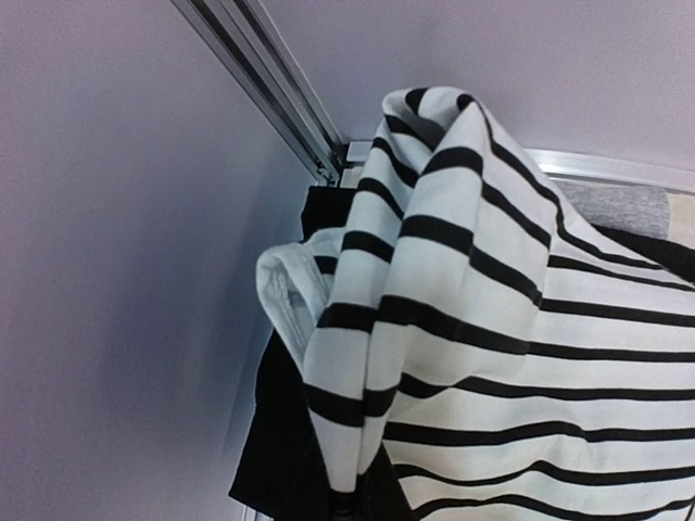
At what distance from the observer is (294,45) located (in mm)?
225

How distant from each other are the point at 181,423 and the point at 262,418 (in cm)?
5.2

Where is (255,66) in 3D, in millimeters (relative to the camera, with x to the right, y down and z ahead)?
(-61, -129, 226)

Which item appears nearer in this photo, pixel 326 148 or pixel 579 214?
pixel 579 214

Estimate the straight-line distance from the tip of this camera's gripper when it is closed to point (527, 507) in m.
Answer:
0.127

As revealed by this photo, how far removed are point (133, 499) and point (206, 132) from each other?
224 mm

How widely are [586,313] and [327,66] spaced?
229 millimetres

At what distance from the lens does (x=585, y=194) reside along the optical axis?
19.6cm

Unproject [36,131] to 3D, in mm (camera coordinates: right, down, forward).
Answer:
(-125, -50, 108)

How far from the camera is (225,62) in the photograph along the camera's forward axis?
0.212 m

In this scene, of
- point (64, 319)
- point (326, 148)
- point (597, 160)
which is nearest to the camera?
point (64, 319)

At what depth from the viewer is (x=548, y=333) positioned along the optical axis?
0.531 feet

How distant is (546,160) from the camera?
254 mm

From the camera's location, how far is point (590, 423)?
14.8 cm

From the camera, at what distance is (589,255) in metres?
0.171

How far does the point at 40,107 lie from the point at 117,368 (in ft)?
0.418

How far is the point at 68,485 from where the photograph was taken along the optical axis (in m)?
0.117

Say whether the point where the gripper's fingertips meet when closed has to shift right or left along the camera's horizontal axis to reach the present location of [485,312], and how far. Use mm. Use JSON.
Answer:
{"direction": "right", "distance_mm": 61}

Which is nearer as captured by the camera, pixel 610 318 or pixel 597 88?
pixel 610 318

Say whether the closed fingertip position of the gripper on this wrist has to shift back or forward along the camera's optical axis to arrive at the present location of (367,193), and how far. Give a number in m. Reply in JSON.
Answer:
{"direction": "forward", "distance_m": 0.024}

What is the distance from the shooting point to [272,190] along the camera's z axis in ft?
0.939

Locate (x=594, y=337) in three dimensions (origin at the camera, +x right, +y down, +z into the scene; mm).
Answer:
(129, 42, 158)

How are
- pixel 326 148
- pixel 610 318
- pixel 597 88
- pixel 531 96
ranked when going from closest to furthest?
pixel 610 318
pixel 597 88
pixel 531 96
pixel 326 148

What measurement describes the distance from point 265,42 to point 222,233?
0.132 metres

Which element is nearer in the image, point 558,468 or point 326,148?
point 558,468

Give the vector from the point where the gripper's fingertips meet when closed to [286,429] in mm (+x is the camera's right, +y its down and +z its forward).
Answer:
(-36, 55, 116)

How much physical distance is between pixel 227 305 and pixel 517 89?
0.245m
